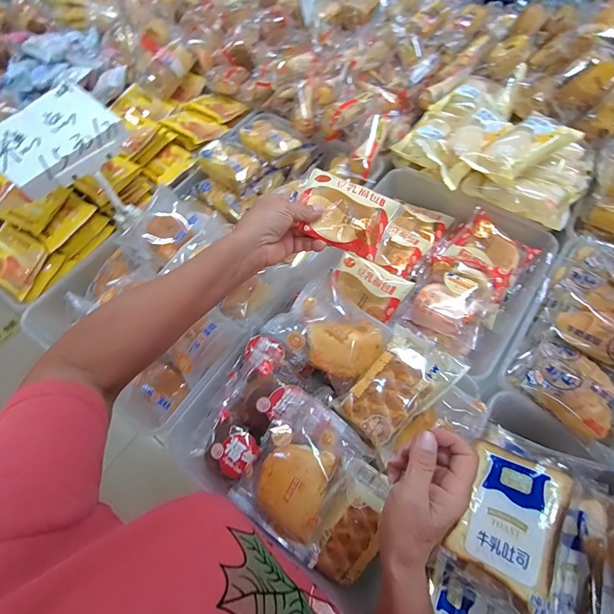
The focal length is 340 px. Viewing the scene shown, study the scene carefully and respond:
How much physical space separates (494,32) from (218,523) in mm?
841

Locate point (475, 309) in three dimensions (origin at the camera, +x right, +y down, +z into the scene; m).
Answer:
(0.237, 0.004, 0.485)

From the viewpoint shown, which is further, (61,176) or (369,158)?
(369,158)

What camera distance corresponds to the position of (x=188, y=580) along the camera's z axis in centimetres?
21.8

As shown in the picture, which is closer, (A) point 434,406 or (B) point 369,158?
(A) point 434,406

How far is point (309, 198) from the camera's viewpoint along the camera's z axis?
0.40m

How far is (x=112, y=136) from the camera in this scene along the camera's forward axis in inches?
17.97

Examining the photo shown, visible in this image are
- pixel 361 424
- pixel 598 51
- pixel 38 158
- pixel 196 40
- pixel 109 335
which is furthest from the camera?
pixel 196 40

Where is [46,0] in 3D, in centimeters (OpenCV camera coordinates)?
(-58.5, -68.8, 77.3)

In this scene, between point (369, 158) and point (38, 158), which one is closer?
point (38, 158)

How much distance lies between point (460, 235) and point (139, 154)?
530mm

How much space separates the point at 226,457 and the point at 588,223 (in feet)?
1.90

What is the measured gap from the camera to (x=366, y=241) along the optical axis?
377 mm

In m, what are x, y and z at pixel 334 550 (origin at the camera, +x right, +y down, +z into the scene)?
(0.027, 0.244, 0.345)

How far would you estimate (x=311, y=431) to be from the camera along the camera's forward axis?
0.40 meters

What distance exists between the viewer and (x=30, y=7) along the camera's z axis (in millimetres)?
698

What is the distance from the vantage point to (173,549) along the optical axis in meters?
0.23

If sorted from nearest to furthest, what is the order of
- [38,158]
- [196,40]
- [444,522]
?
[444,522] → [38,158] → [196,40]

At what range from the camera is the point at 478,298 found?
1.629 feet

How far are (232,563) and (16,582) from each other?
132 millimetres

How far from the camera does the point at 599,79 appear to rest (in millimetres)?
483

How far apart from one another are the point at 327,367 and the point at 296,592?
0.679 feet
